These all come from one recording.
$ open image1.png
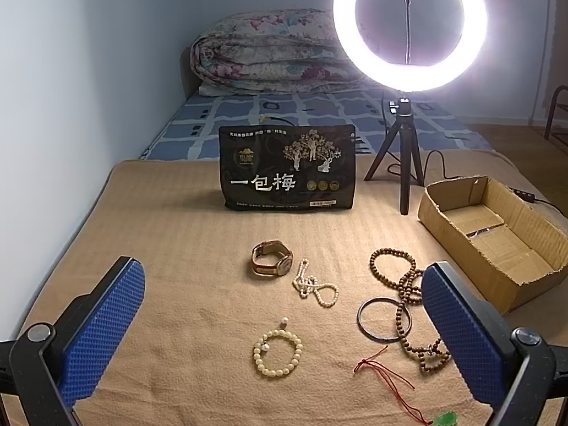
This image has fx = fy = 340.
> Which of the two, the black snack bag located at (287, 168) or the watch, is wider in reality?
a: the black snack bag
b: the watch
a
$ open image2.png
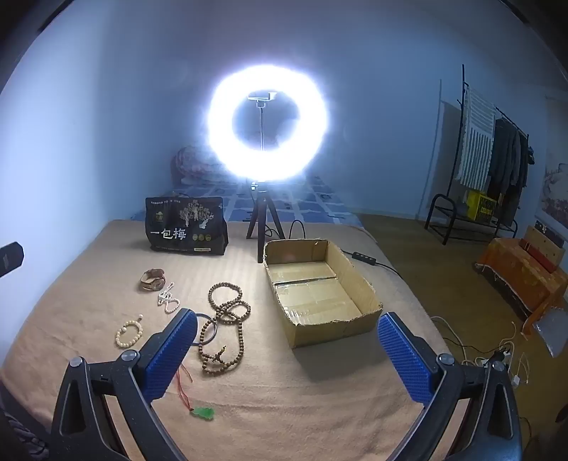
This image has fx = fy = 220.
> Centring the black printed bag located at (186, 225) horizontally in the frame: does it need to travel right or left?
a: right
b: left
a
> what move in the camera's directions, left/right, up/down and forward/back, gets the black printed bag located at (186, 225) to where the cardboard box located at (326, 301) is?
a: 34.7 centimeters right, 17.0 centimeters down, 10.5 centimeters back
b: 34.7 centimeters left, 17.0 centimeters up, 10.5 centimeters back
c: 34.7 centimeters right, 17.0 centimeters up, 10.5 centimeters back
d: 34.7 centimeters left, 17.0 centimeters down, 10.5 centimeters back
a
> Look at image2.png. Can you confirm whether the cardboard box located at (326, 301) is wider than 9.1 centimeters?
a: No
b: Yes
b
